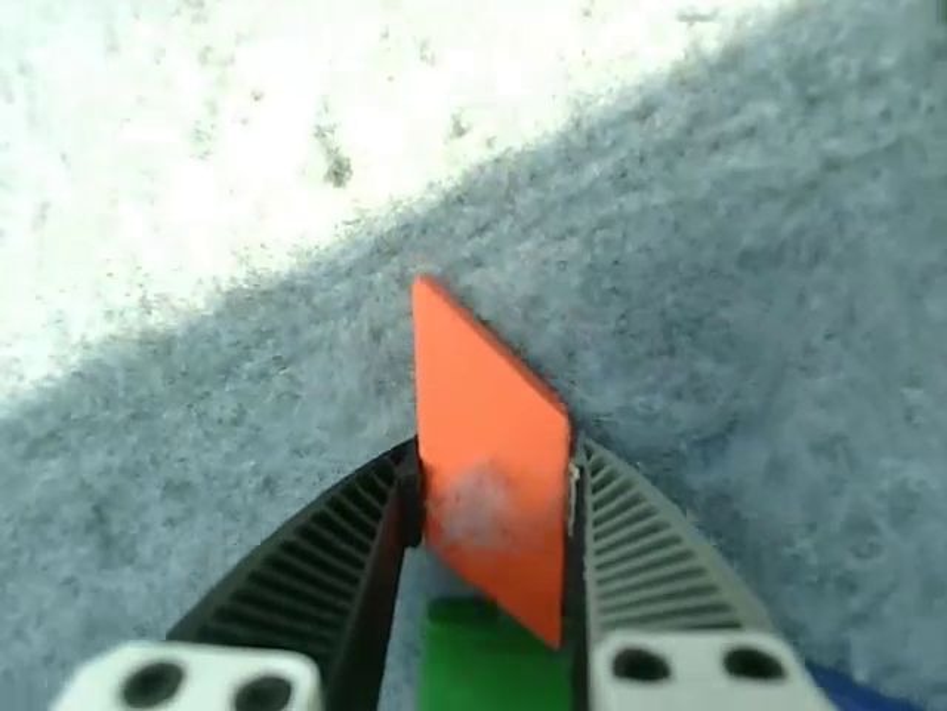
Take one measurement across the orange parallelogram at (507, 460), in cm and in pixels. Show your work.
Real size: about 2.5 cm
Edges: (422, 463), (567, 458)
Apparent size = sqrt((567 - 422)^2 + (463 - 458)^2) = 145 px
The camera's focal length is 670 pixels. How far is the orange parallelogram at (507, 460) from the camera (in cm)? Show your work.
Depth = focal length * real size / apparent size = 670 * 2.5 / 145 = 11.6 cm
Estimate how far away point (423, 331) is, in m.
0.112
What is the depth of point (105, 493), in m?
0.133
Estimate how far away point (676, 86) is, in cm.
10.0
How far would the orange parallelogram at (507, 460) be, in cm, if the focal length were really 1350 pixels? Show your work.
Depth = focal length * real size / apparent size = 1350 * 2.5 / 145 = 23.3 cm
